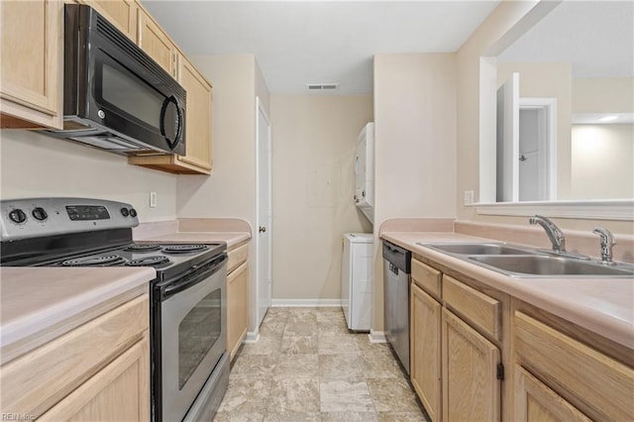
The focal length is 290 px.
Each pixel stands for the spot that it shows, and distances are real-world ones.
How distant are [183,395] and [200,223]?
5.11 ft

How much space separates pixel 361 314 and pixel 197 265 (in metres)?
1.74

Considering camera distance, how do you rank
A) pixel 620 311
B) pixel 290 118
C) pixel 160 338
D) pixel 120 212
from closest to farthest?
pixel 620 311, pixel 160 338, pixel 120 212, pixel 290 118

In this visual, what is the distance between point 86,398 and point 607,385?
3.66ft

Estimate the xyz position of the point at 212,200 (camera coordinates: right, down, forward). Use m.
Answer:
(-0.92, -0.09, 2.53)

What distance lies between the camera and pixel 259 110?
2.68 m

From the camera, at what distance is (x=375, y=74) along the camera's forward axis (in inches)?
98.7

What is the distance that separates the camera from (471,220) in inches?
89.4

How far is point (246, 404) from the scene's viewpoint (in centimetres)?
168

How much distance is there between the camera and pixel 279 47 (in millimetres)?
2398

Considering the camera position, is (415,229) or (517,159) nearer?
(517,159)

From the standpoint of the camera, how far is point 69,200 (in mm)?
1331

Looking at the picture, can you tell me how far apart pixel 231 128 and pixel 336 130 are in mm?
1355

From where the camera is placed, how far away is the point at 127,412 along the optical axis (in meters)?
0.86

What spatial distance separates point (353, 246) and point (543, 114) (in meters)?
2.03

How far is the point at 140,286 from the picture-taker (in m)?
0.94

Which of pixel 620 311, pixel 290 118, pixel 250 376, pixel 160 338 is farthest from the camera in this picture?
pixel 290 118

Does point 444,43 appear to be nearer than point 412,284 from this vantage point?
No

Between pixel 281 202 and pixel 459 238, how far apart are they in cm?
199

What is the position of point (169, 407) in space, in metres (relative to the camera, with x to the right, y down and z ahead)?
(-0.54, 0.73, 1.06)

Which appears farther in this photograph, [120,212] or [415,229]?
[415,229]

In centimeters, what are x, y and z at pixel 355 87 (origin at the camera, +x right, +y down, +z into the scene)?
(42, -137, 320)

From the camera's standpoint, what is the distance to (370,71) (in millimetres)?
2848
